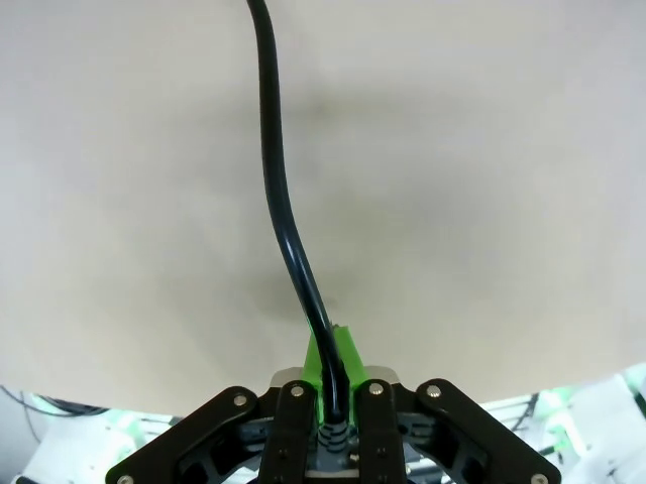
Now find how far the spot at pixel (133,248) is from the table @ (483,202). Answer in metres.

~0.217 metres

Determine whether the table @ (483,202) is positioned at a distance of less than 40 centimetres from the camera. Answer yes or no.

yes

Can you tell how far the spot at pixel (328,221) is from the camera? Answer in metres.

~0.205 metres

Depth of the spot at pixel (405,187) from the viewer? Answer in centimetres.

~19.7 centimetres

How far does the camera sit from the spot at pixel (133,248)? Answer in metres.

~0.214 metres

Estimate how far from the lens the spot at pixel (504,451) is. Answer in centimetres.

~7.4 centimetres

